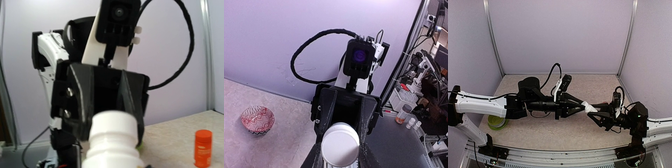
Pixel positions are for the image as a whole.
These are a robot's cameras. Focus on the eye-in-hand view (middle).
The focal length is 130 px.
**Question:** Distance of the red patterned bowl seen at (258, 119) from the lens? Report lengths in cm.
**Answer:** Estimated at 42 centimetres.

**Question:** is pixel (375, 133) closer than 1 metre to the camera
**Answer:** yes

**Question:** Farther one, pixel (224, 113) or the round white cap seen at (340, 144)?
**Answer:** It would be pixel (224, 113).

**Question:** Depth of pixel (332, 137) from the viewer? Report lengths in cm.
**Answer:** I'd estimate 9 centimetres.

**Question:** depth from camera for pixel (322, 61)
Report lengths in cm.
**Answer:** Around 62 centimetres.

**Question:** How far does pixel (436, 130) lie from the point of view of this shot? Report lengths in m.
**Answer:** 2.18 metres.

